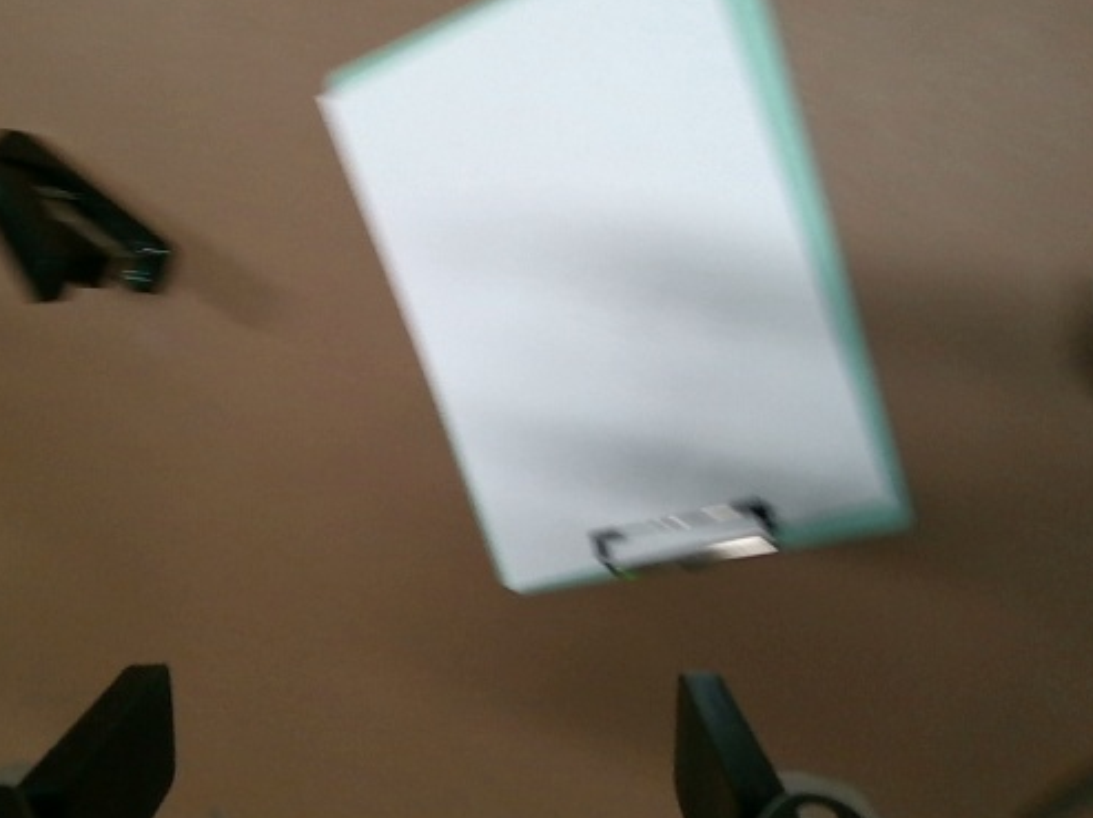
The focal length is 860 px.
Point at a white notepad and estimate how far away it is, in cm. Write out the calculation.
Position in the image: (579, 165)
Edges: (410, 324), (823, 205)
Size in the image = sqrt((823 - 410)**2 + (324 - 205)**2) = 430 px
Actual size ~ 22.4 cm
Distance = focal length * actual size / size in the image = 860 * 22.4 / 430 = 44.8 cm
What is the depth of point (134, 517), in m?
0.60
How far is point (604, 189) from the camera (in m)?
0.43
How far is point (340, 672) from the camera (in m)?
0.56
